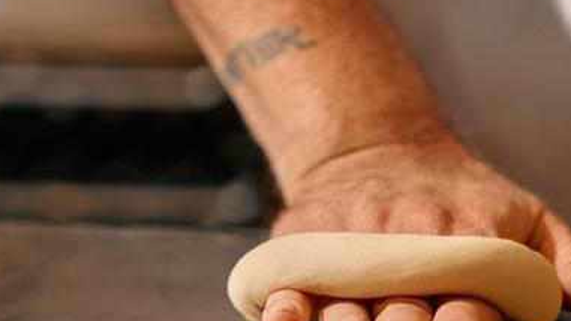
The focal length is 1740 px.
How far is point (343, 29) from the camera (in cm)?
82.5
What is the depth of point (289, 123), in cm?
80.4
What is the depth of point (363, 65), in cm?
81.0
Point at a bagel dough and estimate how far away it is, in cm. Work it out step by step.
Location: (399, 272)
Endpoints: (234, 266), (558, 281)
Apparent size = √((558 - 234)² + (281 - 266)²) = 324 px
Real size ≈ 12.5 cm
Distance = focal length · real size / apparent size = 1740 · 12.5 / 324 = 67.1 cm
